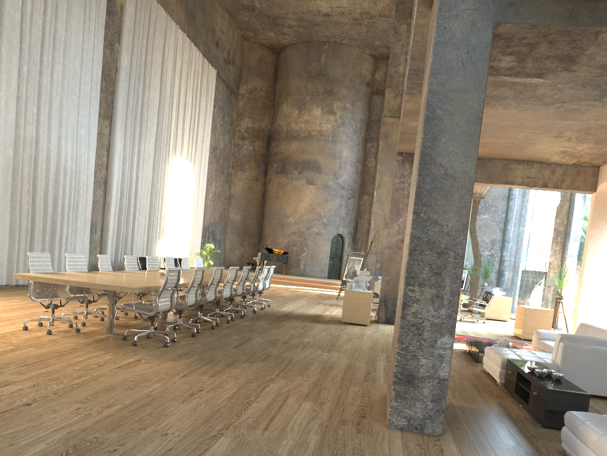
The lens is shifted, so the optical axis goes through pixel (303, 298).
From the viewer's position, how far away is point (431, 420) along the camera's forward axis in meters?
4.26

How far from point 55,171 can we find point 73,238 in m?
1.79

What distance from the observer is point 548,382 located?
508 cm

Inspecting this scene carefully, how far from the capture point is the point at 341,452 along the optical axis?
3667mm

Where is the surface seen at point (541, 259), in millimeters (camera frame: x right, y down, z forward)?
(13914, -2299, 30455)

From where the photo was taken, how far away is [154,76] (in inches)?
650

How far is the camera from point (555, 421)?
476 centimetres

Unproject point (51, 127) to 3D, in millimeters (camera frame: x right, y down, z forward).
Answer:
(-5734, -3881, 11870)

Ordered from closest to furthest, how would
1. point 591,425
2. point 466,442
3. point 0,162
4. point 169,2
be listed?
point 591,425, point 466,442, point 0,162, point 169,2

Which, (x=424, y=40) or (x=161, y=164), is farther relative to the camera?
(x=161, y=164)

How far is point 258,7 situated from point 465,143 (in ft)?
70.0

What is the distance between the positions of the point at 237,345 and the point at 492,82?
4910 mm

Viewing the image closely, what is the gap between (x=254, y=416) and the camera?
4.26 m

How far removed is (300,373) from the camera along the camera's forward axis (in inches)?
235

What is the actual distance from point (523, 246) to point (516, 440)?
24.9m

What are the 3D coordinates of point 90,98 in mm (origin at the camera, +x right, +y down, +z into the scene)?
(-5425, -5105, 13298)

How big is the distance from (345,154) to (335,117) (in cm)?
176

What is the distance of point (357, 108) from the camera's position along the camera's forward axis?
84.1ft

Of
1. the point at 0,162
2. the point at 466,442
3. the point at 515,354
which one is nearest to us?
the point at 466,442

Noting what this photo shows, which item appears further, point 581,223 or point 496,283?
point 581,223

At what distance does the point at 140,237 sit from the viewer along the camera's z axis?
16839mm

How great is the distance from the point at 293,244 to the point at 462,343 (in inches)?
649

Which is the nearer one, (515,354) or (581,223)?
(515,354)
